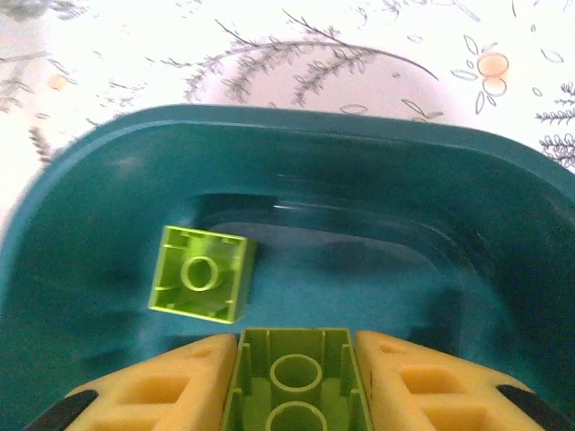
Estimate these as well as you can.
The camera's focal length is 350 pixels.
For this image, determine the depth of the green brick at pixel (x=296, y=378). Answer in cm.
9.1
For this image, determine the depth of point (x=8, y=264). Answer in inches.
3.7
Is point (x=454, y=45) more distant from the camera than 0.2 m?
No.
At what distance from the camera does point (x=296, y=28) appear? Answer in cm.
16.6
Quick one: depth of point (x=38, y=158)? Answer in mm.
167
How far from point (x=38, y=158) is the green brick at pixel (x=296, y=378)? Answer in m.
0.161
